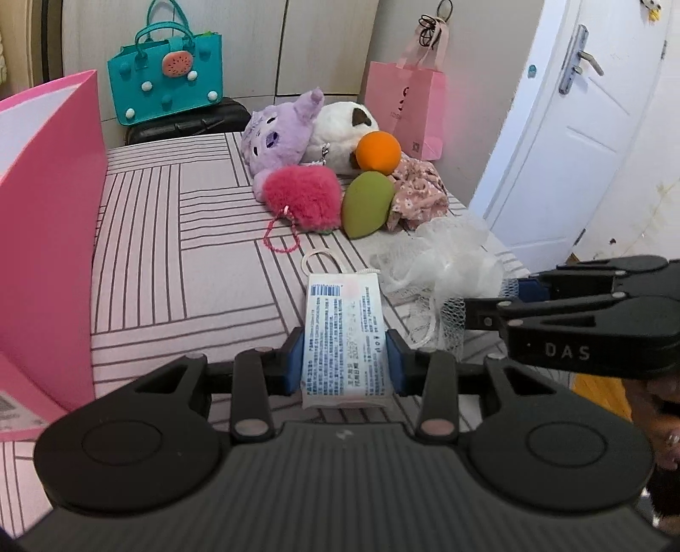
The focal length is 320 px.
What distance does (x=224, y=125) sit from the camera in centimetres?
74.6

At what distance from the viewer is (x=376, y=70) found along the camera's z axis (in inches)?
34.47

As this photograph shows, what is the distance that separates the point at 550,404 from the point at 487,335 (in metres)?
0.151

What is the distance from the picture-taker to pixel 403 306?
0.673 feet

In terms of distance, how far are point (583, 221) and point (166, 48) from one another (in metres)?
1.704

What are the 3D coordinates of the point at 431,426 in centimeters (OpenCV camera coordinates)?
(1.9, 3.6, 6.0)

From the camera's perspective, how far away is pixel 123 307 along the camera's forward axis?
0.524 feet

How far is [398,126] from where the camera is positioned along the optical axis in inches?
34.39

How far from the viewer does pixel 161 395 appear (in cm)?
6.3

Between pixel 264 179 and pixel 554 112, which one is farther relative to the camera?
pixel 554 112

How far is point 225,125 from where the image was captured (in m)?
0.747

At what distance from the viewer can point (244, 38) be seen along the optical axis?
0.768 m

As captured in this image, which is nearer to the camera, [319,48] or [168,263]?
[168,263]

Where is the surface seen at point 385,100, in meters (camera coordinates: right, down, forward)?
(0.133, -0.501, 0.892)

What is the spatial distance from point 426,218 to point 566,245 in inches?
56.49

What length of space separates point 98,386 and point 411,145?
2.898 feet

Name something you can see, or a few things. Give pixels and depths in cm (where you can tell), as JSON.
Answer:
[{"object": "striped bed", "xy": [178, 255], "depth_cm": 20.1}, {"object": "tissue pack", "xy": [344, 340], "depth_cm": 14.7}, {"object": "pink box", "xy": [46, 238]}]

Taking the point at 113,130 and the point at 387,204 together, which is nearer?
the point at 387,204
